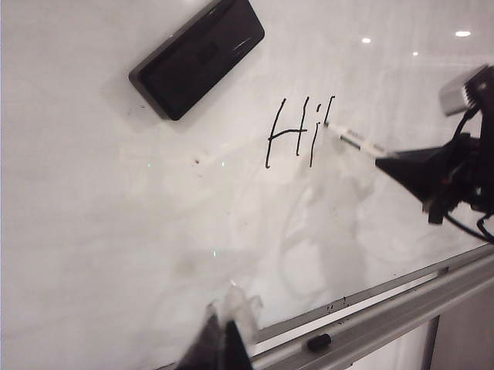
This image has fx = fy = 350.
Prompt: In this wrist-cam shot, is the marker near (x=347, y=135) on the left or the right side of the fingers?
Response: Right.

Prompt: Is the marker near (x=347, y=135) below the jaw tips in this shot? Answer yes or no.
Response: No.

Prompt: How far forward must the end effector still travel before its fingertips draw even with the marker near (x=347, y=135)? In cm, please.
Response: 35.3 centimeters.

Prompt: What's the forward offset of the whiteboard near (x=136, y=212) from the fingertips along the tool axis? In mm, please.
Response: 206 millimeters.

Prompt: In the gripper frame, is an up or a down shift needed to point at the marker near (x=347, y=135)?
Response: Down.

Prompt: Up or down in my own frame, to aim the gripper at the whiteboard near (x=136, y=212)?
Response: Down.

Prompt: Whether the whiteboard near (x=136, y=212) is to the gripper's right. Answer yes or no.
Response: No.

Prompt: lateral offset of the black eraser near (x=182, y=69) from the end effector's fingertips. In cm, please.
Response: Left by 5.2 centimeters.

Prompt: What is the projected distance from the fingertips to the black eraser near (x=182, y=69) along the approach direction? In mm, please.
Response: 235 millimeters.

